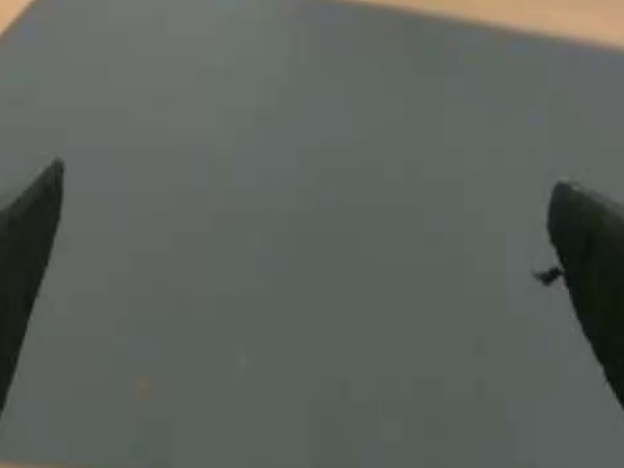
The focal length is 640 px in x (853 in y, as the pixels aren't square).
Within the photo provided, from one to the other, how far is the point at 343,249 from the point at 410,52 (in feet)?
0.697

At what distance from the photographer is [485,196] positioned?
12.83 inches

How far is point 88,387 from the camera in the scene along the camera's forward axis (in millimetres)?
197

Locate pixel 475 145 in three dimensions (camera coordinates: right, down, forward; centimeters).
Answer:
(9.1, -3.8, 36.5)

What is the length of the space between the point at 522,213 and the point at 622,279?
21.1cm

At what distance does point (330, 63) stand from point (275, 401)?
24.3 cm

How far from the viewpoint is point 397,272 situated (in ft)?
0.883

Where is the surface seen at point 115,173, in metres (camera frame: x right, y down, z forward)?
(-0.089, -0.021, 0.283)

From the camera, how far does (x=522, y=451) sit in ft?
0.702

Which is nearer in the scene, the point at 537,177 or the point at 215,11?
the point at 537,177

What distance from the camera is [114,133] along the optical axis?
0.306m

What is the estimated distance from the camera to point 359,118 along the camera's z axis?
1.200 feet

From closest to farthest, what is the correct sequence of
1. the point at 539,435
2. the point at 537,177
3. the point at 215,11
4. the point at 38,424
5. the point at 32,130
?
the point at 38,424
the point at 539,435
the point at 32,130
the point at 537,177
the point at 215,11

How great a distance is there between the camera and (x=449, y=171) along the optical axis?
33.7 cm

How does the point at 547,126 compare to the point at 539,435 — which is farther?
the point at 547,126

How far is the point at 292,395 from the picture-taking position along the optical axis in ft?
0.696

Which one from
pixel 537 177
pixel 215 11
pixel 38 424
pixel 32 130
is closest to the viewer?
pixel 38 424

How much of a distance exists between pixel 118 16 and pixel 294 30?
0.122m

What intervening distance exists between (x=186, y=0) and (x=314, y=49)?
10.4 cm

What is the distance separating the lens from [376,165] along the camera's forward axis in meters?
0.329

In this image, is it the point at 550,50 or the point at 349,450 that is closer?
the point at 349,450

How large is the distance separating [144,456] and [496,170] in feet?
0.754

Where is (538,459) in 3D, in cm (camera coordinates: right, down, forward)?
(7.2, 5.4, 21.2)
